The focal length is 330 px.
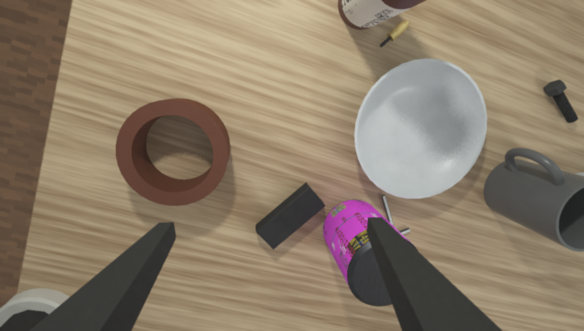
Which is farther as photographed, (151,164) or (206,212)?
(206,212)

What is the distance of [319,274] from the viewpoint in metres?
0.425

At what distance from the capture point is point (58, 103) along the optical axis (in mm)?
339

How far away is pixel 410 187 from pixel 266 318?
0.811ft

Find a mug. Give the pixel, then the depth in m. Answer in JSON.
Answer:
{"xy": [538, 197], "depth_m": 0.350}

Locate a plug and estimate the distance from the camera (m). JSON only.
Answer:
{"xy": [396, 32], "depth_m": 0.359}

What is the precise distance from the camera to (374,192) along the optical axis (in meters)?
0.409

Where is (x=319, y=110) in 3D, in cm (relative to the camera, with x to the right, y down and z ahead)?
(3.2, -6.2, 37.7)

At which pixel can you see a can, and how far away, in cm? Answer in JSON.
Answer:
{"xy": [357, 250], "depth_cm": 30.5}

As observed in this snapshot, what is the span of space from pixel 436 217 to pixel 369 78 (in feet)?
0.657

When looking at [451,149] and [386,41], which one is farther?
[451,149]

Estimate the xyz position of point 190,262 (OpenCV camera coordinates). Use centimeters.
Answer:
(-12.2, 11.6, 39.8)

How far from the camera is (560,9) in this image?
0.388 meters

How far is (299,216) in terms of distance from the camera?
0.379m

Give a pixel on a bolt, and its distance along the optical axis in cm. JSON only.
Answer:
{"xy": [560, 99], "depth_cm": 40.0}

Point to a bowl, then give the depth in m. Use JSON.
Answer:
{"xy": [421, 128], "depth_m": 0.394}

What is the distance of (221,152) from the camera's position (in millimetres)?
325

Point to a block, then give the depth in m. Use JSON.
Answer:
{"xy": [289, 216], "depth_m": 0.378}

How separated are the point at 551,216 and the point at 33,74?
141.9 cm

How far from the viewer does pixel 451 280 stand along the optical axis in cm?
45.4

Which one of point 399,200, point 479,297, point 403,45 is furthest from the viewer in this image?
point 479,297

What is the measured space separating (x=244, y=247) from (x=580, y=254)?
0.477 metres

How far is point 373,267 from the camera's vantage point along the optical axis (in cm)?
30.6
